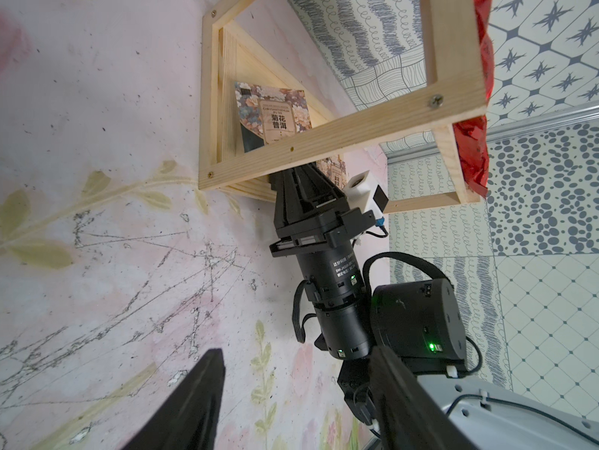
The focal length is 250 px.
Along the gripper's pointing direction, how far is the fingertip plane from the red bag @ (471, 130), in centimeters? Something like 17.6 centimeters.
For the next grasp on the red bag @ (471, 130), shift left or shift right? Right!
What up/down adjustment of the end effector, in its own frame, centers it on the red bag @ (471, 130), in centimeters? The gripper should go 5.2 centimeters up.
